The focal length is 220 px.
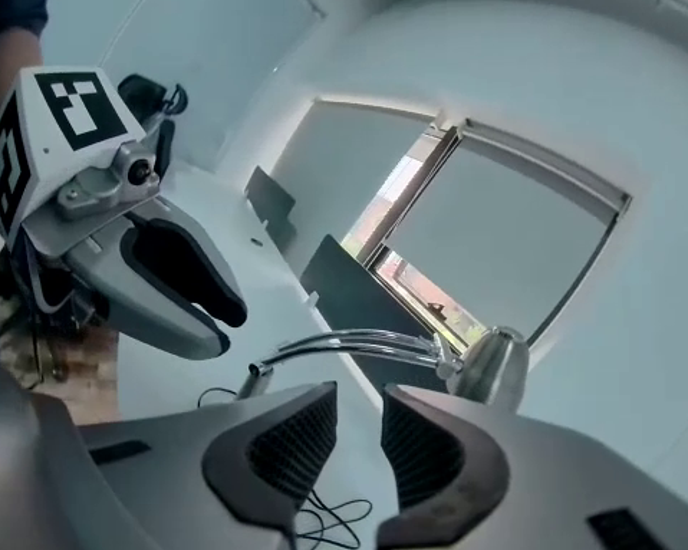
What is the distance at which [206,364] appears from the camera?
38.7cm

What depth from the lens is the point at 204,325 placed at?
11.0cm

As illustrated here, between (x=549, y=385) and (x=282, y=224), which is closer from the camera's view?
(x=549, y=385)

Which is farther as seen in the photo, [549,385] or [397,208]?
[397,208]

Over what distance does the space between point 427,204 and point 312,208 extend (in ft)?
2.212

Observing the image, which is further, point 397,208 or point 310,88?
point 310,88

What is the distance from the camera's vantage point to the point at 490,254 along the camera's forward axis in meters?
0.677

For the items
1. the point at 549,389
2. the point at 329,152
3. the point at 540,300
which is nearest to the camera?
the point at 549,389

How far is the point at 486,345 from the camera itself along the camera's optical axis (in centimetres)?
13.8

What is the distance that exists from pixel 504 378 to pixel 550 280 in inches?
27.65

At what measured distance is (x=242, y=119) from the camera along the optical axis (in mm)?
1492

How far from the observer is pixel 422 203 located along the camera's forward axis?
2.896 ft

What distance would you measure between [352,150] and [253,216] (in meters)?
0.723

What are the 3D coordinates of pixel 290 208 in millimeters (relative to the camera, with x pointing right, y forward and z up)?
(-277, 1093, 341)

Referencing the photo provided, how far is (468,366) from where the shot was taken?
13.5 cm

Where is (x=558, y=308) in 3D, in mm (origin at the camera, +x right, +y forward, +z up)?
(686, 505, -103)

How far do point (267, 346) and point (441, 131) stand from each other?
1.222 m

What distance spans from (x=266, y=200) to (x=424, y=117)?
3.289ft

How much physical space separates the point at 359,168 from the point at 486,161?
24.44 inches

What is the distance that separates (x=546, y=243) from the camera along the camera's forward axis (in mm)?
555

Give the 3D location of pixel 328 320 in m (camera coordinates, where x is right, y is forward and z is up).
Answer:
(-0.057, 0.757, -0.162)

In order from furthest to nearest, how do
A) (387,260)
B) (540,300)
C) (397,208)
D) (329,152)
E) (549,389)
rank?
(329,152), (387,260), (397,208), (540,300), (549,389)

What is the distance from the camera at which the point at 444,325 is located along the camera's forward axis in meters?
1.034
